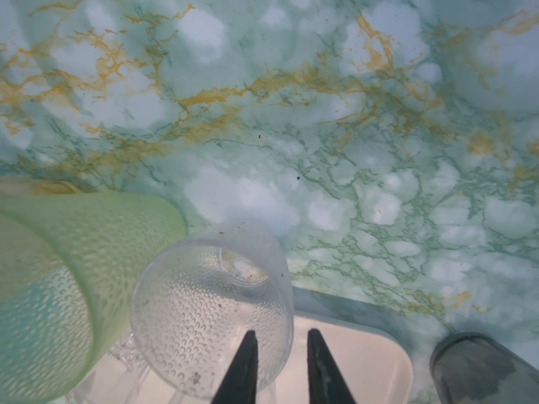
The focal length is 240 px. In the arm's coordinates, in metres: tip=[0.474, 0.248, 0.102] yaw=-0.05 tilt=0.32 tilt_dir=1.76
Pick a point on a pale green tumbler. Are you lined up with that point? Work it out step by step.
Pale green tumbler: pixel (14, 295)
Going straight down, the gripper lands at: (286, 260)
Gap right in the image ≈ -0.135 m
Gap up in the image ≈ 0.004 m
Image right, in the arm's axes = (cos(yaw), sin(yaw)) = (cos(-0.05), sin(-0.05)) = (0.999, -0.050)
Image up, in the arm's axes = (-sin(yaw), cos(yaw)) = (0.050, 0.999)
Move = gap right · image right + gap up · image up = -0.135 · (0.999, -0.050) + 0.004 · (0.050, 0.999) = (-0.135, 0.011) m
New position = tip + move = (0.474, 0.248) + (-0.135, 0.011) = (0.339, 0.259) m
Distance to move = √((-0.135)² + 0.011²) = 0.135 m
Lined up (within 0.02 m)? 0.135 ≥ 0.02, so no
